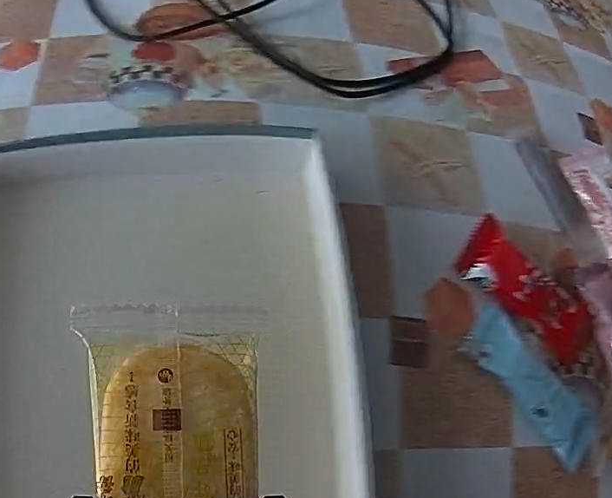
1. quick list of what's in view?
Open box, clear-wrapped yellow item, red and blue packets, pink packaging, black cable, checkered tablecloth.
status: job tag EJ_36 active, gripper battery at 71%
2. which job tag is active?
The active job tag is EJ_36.
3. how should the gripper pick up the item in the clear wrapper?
Gently, without crushing it.
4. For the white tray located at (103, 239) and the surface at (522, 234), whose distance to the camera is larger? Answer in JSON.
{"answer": "surface at (522, 234)"}
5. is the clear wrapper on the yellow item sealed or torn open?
It looks sealed, with the top edge intact.
